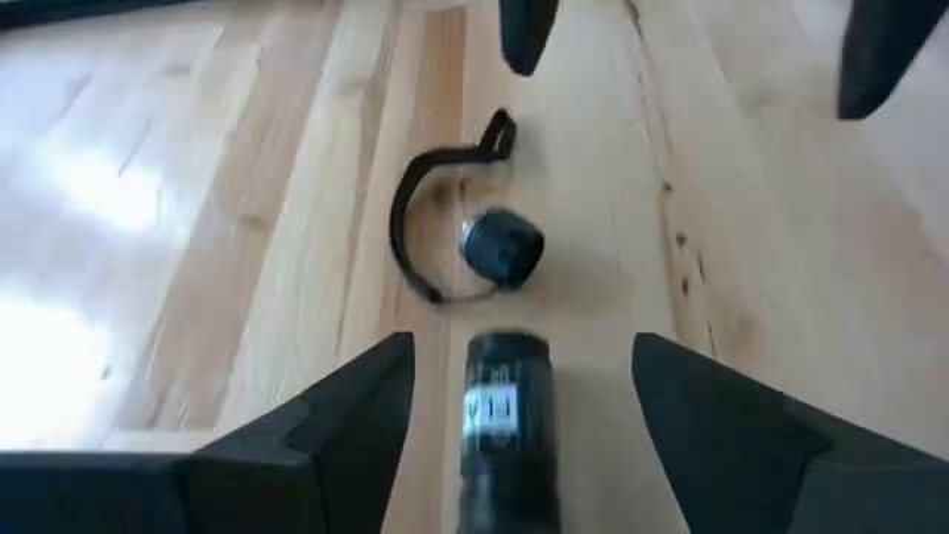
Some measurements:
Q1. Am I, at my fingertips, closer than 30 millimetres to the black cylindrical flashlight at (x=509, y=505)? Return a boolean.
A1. false

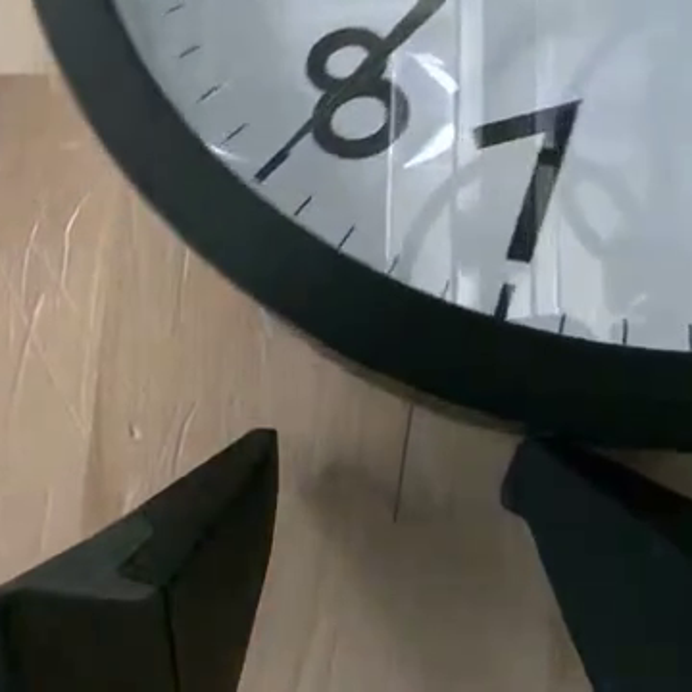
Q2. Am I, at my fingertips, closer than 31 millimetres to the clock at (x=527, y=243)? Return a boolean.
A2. false

